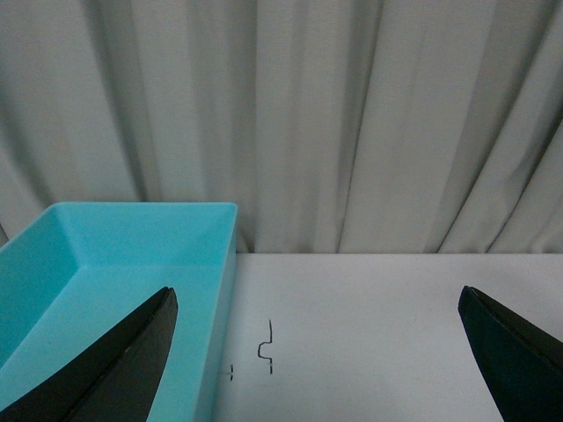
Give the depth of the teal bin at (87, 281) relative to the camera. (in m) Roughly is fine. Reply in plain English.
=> The camera is separated from the teal bin at (87, 281) by 0.47 meters.
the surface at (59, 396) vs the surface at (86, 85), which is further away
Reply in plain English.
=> Comparing the surface at (59, 396) with the surface at (86, 85), the object at greater depth is the surface at (86, 85).
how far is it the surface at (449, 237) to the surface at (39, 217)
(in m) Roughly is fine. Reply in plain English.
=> A straight line from the surface at (449, 237) to the surface at (39, 217) would be 0.55 meters long.
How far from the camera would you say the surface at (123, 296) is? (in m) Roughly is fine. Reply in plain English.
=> Seen from the camera, the surface at (123, 296) lies at a depth of 0.45 meters.
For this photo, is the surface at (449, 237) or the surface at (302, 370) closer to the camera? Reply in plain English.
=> Comparing how far the surface at (449, 237) and the surface at (302, 370) are from the camera, the nearer is the surface at (302, 370).
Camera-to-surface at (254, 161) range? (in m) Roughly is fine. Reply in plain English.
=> By my estimate, the surface at (254, 161) is 0.46 meters from the camera.
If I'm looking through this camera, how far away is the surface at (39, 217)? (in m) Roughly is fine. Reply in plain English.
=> The surface at (39, 217) lies at roughly 0.42 meters from the camera.
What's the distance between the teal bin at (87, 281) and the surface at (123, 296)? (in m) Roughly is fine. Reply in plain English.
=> The distance of the teal bin at (87, 281) from the surface at (123, 296) is about 0.06 meters.
